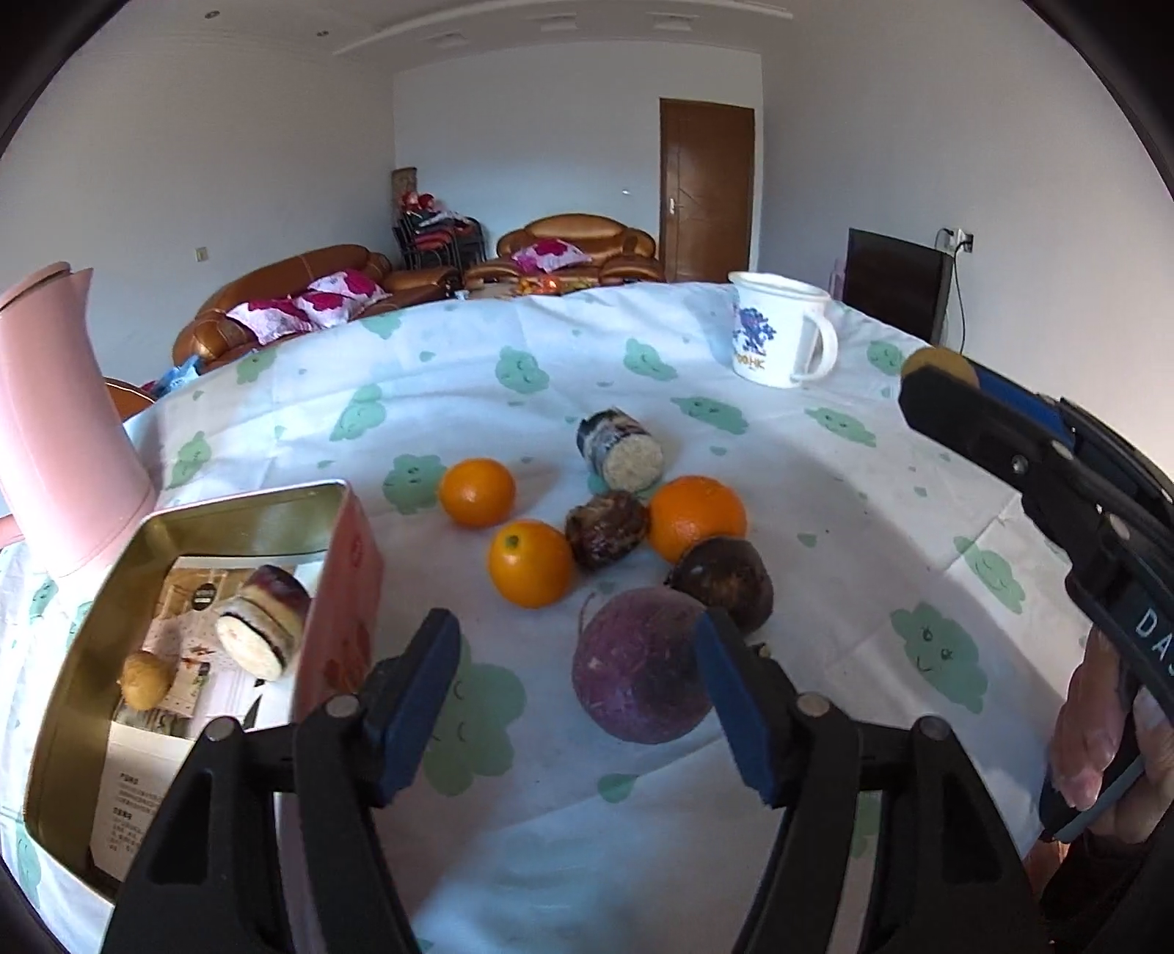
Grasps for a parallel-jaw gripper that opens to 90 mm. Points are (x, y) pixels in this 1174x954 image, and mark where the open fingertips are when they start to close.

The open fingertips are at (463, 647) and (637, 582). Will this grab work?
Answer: No

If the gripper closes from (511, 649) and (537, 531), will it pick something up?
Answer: Yes

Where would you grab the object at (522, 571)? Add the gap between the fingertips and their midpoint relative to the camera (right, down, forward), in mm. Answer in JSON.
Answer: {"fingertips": [[484, 620], [577, 548]], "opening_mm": 55, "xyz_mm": [-17, 34, 185]}

